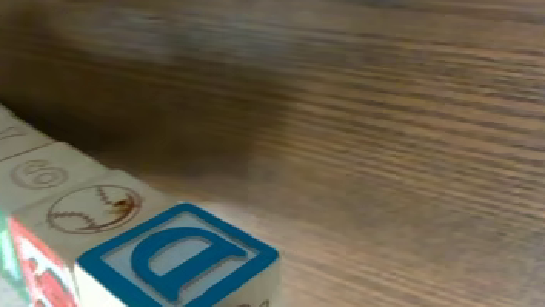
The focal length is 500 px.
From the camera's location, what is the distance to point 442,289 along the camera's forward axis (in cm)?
12.2

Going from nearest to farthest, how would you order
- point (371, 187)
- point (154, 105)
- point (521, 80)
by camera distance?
point (521, 80)
point (371, 187)
point (154, 105)

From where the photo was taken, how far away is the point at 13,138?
0.149 metres

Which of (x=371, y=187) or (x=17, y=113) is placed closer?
(x=371, y=187)

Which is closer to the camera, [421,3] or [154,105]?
[421,3]

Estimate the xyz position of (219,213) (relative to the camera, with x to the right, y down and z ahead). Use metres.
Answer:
(-0.016, 0.018, 0.148)

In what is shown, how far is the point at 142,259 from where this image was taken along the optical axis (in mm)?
99

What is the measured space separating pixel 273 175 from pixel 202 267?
0.043 meters

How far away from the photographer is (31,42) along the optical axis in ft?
0.527

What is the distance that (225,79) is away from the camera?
13.1cm

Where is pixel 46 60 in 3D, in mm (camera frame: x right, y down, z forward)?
(-73, -30, 160)

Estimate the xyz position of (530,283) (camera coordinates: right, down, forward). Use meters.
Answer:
(0.057, 0.029, 0.112)

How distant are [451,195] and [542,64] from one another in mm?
32

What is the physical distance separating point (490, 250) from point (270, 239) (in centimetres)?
5.8

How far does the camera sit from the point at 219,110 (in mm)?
135

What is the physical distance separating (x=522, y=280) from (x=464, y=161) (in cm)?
3.0

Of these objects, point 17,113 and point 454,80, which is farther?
point 17,113

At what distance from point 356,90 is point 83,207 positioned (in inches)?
2.71

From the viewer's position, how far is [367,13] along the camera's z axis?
0.357 ft

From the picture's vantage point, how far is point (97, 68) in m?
0.151

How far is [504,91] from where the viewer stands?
0.333ft

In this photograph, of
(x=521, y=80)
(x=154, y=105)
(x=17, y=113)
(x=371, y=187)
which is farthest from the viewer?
(x=17, y=113)
